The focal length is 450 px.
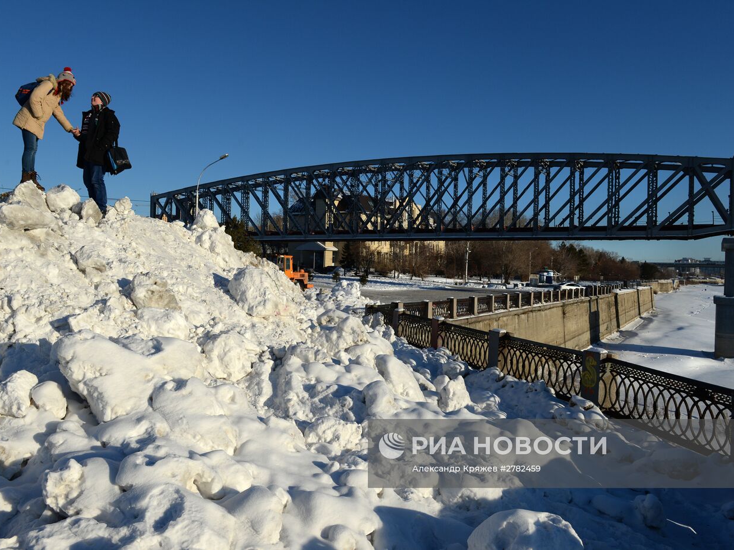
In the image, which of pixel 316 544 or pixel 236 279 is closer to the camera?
pixel 316 544

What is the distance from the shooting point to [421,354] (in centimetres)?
869

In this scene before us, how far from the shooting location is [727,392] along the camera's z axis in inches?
197

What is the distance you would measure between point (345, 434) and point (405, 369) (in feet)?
6.86

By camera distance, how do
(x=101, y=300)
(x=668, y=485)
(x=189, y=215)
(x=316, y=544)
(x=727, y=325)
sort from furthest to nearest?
(x=189, y=215) → (x=727, y=325) → (x=101, y=300) → (x=668, y=485) → (x=316, y=544)

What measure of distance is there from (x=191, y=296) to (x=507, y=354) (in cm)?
593

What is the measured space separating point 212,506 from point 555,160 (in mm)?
39237

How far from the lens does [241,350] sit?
5390 mm

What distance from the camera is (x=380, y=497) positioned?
359 cm

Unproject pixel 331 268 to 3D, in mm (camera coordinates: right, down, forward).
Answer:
(-4633, -882, 58447)

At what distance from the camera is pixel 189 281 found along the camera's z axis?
719 centimetres

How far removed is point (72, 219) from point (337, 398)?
5407 mm

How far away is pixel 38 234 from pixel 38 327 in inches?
82.8

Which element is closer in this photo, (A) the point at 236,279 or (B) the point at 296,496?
(B) the point at 296,496

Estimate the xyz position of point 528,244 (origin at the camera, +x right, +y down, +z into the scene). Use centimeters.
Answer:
(2273, -428, 6292)

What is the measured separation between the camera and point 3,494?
112 inches

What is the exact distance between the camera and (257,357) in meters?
5.73

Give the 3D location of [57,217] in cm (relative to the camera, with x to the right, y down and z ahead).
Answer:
(-494, -92, 714)

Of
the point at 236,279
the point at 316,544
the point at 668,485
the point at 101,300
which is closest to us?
the point at 316,544

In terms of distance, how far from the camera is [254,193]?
1858 inches

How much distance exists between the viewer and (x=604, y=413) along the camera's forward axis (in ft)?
21.2

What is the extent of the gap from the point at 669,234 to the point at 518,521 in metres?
33.7

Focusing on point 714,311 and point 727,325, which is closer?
point 727,325
